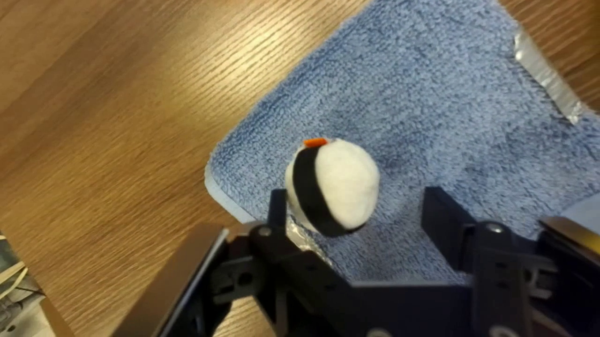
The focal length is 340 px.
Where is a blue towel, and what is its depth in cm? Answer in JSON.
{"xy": [422, 103], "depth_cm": 16.4}
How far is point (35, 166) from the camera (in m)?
0.242
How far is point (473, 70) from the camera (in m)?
0.157
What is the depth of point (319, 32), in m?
0.186
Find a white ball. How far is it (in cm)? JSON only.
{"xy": [349, 182], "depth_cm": 14.5}
